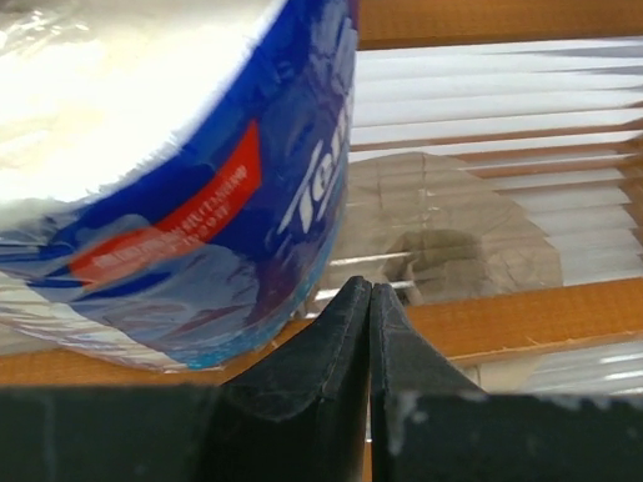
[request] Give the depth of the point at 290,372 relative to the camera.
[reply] about 84 millimetres
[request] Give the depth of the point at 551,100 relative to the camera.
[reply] about 219 millimetres
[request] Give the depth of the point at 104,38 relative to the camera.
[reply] about 70 millimetres
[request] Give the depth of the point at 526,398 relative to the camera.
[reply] about 32 millimetres
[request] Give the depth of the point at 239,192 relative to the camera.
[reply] about 85 millimetres
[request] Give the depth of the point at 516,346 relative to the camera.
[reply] about 164 millimetres
